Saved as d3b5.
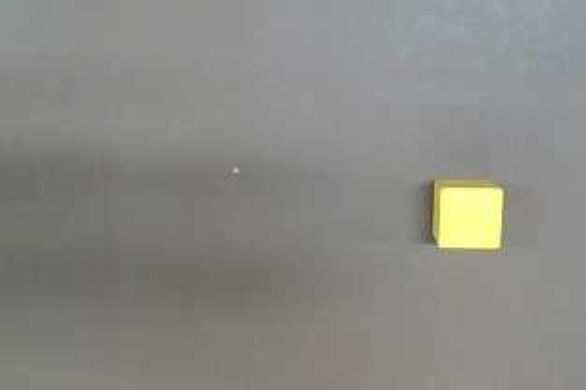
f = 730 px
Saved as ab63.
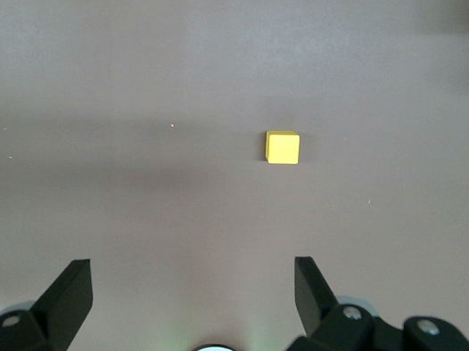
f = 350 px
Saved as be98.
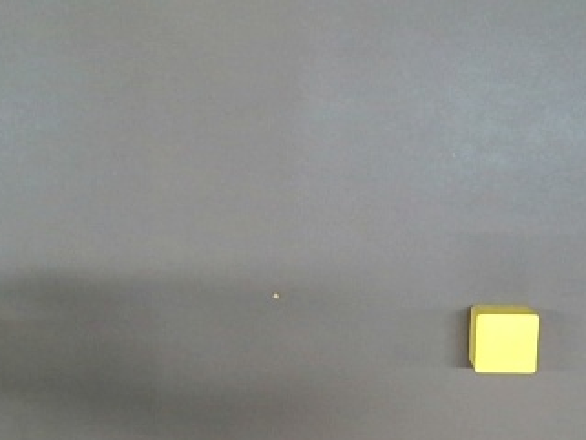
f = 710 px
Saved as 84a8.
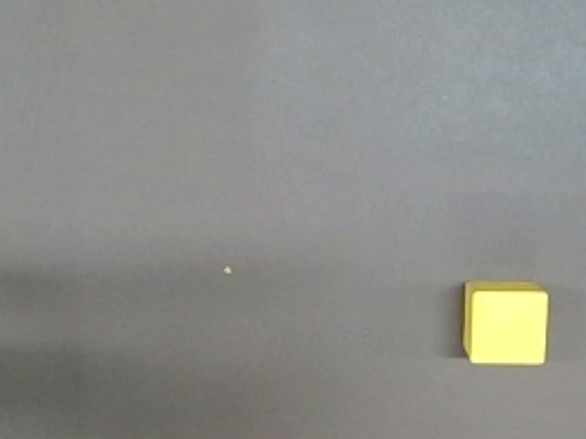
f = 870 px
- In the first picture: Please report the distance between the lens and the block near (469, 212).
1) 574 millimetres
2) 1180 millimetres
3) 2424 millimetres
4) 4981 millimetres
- 1
